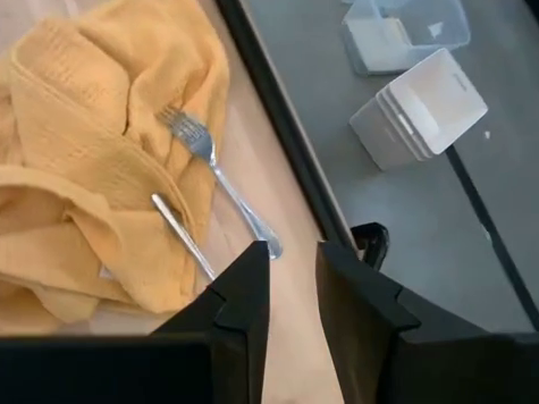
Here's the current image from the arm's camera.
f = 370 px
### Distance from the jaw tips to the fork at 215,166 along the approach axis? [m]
Approximately 0.270 m

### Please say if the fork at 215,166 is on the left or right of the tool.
Left

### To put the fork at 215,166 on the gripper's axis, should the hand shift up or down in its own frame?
Down

